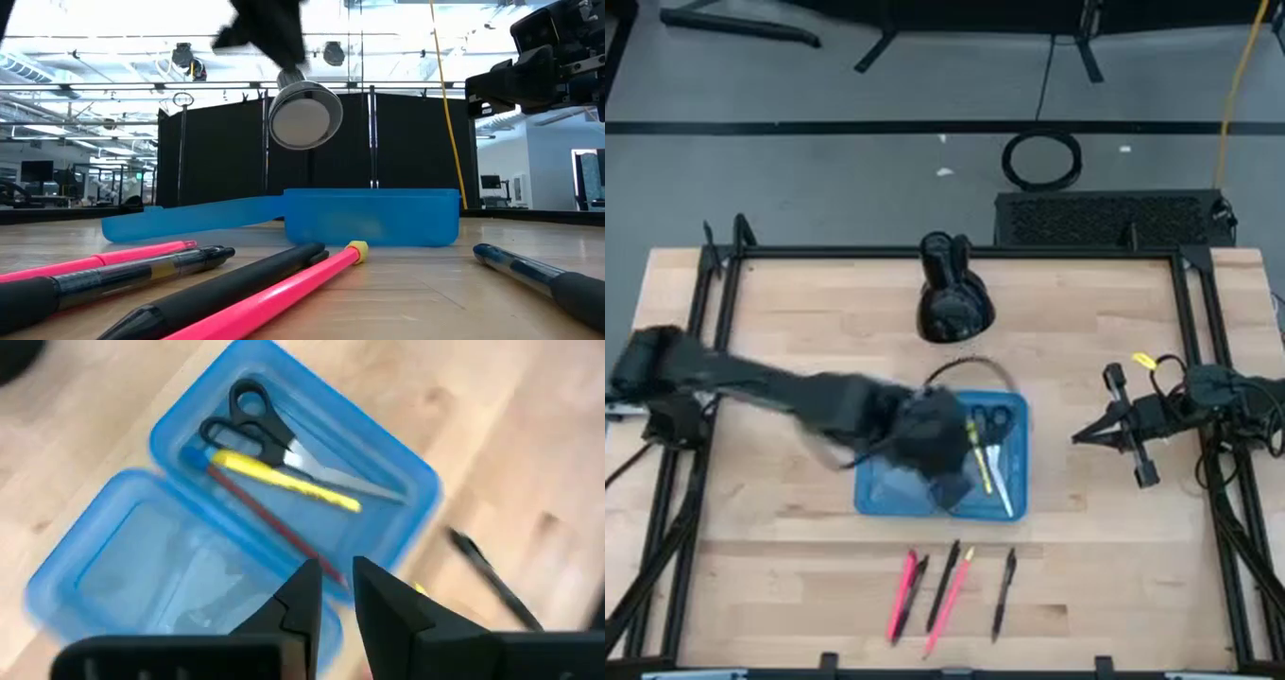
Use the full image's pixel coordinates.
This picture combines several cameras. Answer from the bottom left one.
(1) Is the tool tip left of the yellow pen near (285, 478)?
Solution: No.
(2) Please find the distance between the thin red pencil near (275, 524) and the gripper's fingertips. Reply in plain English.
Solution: From the end effector fingertips to the thin red pencil near (275, 524) it is 16.2 cm.
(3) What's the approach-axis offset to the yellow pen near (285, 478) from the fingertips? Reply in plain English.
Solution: Along the gripper's pointing direction, the yellow pen near (285, 478) lies ahead of the fingertips by 16.0 cm.
